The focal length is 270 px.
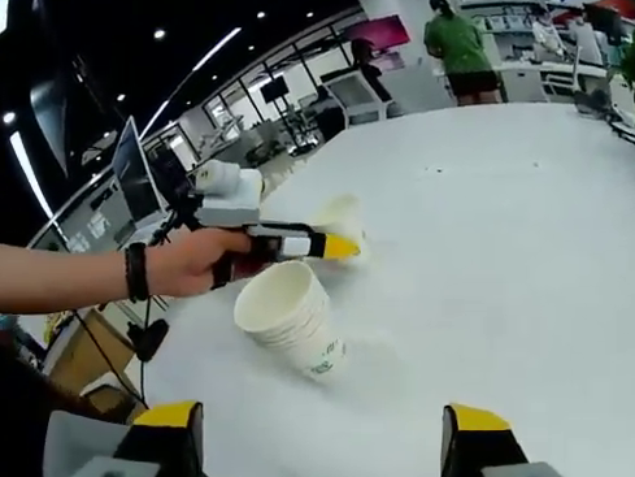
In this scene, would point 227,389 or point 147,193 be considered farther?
point 147,193

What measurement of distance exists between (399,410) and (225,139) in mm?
5246

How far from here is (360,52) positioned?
1901mm

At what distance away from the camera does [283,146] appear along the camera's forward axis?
5.228 m

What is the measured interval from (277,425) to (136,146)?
1.895ft

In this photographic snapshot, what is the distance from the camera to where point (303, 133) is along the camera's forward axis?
4.884 meters

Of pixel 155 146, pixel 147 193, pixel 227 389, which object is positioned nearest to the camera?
pixel 227 389

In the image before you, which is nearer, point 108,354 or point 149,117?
point 108,354

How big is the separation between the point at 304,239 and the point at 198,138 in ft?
20.382

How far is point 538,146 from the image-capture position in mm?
427

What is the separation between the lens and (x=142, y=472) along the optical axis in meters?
0.041

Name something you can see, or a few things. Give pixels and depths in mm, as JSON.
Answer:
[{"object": "tabletop", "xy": [553, 268], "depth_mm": 217}, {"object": "single cup", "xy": [339, 217], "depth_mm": 332}]

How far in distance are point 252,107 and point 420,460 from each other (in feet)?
20.274

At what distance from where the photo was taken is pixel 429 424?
0.551 ft

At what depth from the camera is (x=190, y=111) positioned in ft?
16.996

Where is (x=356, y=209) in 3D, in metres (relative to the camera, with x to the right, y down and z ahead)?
(0.048, -0.036, 0.339)

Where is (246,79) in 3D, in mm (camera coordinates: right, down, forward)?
(-1504, -3433, 4996)

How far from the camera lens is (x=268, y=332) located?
0.611 ft
